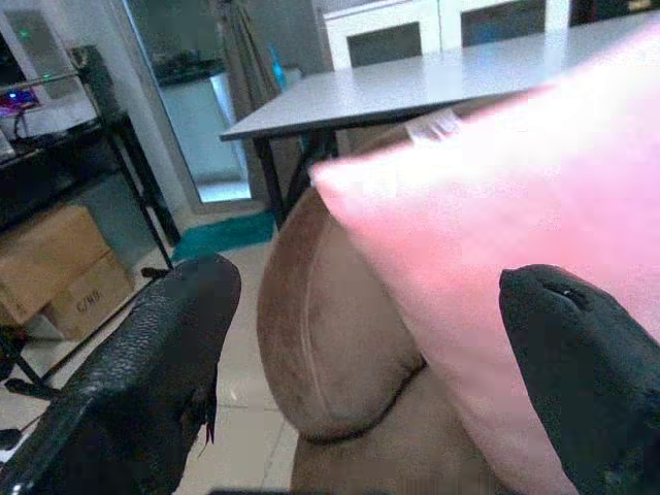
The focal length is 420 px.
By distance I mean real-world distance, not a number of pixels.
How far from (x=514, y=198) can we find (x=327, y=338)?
35.3 centimetres

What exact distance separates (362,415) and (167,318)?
0.559 metres

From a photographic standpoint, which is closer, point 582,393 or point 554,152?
point 582,393

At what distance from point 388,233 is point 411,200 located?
2.7 centimetres

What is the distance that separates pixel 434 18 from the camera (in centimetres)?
124.0

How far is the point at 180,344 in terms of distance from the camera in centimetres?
6.9

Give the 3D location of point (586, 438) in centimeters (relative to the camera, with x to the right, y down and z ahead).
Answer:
(4.2, 3.2, 7.1)

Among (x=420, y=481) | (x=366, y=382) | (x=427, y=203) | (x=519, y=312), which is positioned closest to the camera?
(x=519, y=312)

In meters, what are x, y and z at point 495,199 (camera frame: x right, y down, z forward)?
(0.090, -0.027, 0.237)

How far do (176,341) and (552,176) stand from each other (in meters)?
0.214

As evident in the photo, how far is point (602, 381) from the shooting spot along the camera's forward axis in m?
0.067

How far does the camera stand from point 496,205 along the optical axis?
0.238m

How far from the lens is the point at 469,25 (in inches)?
48.43

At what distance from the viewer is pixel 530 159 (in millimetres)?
225

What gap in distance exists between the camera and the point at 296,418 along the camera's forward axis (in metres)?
0.562

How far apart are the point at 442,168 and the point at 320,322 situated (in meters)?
0.328

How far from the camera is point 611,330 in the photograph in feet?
0.226

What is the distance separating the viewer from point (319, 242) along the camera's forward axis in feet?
1.858

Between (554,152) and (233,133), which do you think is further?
(233,133)

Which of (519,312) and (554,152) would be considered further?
(554,152)

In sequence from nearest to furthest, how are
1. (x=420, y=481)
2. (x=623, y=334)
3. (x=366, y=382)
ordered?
(x=623, y=334) < (x=420, y=481) < (x=366, y=382)

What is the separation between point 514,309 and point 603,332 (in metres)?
0.027

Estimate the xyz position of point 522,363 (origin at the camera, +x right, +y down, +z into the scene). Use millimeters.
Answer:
(41, 25, 93)
